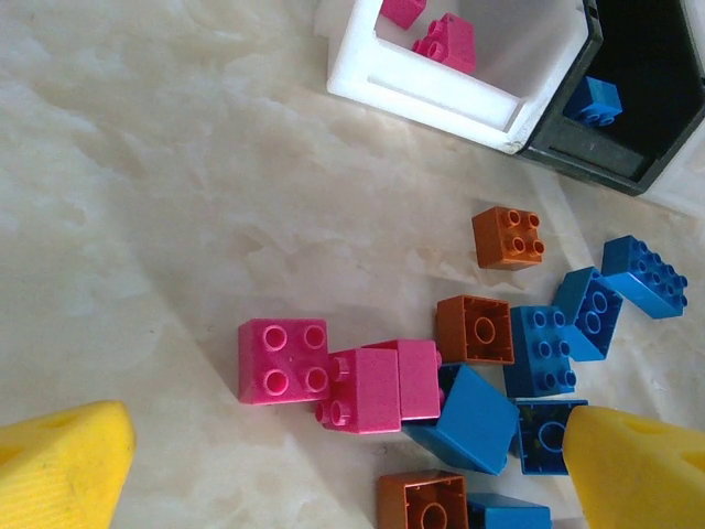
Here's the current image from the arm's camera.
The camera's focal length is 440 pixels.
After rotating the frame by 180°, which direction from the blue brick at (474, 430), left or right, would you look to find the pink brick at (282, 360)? right
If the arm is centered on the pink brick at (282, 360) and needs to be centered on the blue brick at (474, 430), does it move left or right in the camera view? right
